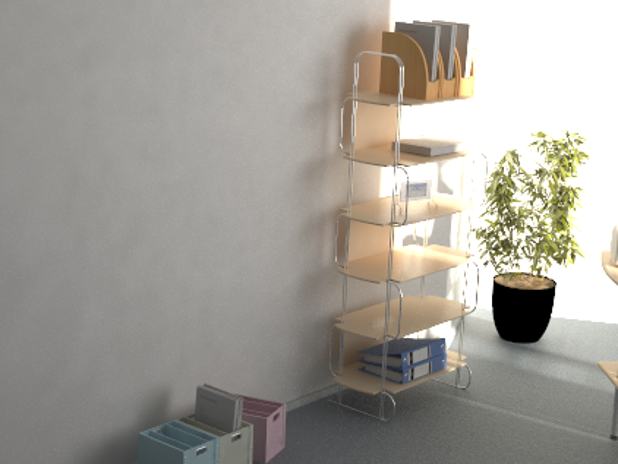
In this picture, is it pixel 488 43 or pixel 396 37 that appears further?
pixel 488 43

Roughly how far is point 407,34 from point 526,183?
1.53 metres

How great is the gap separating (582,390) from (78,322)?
255 centimetres

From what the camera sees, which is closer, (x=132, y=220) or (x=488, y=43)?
(x=132, y=220)

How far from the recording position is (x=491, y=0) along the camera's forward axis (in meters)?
6.90

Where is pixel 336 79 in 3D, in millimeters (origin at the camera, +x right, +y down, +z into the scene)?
(116, -642, 5528)

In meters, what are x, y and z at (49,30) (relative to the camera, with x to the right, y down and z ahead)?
(-0.86, -0.66, 4.37)

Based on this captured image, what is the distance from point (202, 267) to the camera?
16.8 feet

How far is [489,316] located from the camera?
7.12 meters

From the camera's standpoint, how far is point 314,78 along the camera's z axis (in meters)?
5.42

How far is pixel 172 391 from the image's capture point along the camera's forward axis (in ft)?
16.8

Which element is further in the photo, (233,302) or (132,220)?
(233,302)

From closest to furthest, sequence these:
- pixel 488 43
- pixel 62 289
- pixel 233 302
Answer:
pixel 62 289
pixel 233 302
pixel 488 43

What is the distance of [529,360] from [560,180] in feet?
3.10

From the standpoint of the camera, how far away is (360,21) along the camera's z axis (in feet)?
18.3

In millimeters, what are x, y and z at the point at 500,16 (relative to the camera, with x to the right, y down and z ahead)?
(1015, -1139, 6912)

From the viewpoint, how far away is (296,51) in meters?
5.31

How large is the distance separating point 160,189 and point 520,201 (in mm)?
2340

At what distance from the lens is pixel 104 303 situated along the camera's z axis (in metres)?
4.78

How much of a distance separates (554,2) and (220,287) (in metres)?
2.70

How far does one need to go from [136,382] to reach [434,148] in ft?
5.28

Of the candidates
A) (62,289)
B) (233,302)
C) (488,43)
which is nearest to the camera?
(62,289)

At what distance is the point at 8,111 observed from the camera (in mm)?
4303
